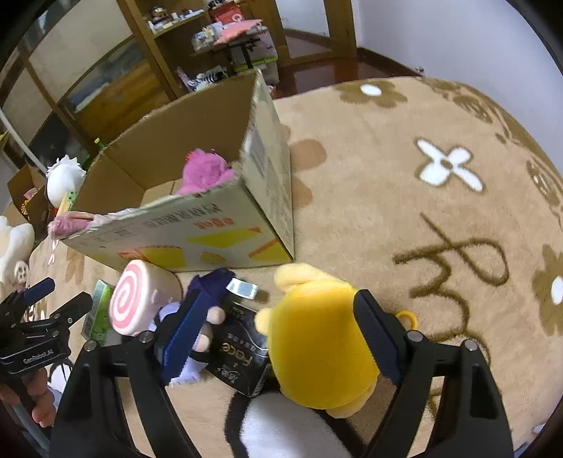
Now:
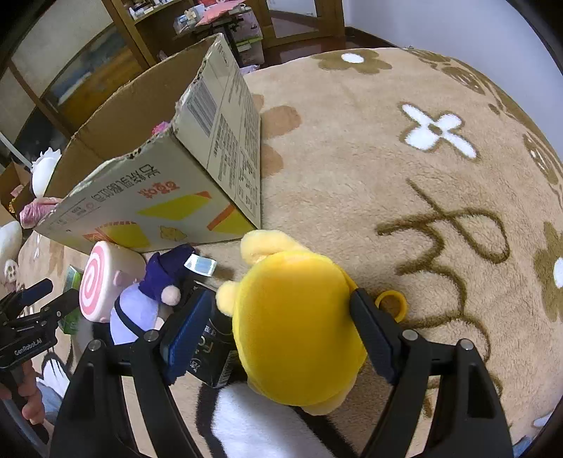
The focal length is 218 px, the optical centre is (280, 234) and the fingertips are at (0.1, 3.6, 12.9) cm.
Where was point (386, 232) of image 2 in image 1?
[402, 261]
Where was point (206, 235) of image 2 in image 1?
[244, 261]
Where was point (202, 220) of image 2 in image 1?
[245, 249]
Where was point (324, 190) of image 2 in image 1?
[349, 223]
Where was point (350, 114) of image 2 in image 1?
[370, 149]
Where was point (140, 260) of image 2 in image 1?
[174, 279]
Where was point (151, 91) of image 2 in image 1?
[186, 118]
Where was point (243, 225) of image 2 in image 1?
[282, 255]
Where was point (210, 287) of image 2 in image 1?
[248, 307]
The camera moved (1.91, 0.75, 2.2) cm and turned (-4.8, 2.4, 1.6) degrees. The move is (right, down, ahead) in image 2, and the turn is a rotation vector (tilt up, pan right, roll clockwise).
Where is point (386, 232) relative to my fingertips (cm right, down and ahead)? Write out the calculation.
Same point in image 1: (402, 261)
Lens distortion: too large to triangulate
Depth ≈ 14.3 cm
Right of the camera ≈ 7.6 cm
Down from the camera ≈ -0.1 cm
Offset = (right, down, depth) - fingertips = (7.6, -0.1, 14.3) - (0.1, 3.6, 12.9) = (7.5, -3.7, 1.4) cm
Between the fingers? no
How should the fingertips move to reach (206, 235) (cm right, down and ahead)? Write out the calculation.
Same point in image 1: (244, 261)
Lens distortion: too large to triangulate
Depth ≈ 15.7 cm
Right of the camera ≈ -5.6 cm
Down from the camera ≈ 0.1 cm
Offset = (right, down, depth) - fingertips = (-5.6, 0.1, 15.7) - (0.1, 3.6, 12.9) = (-5.7, -3.5, 2.8) cm
Between the fingers? no
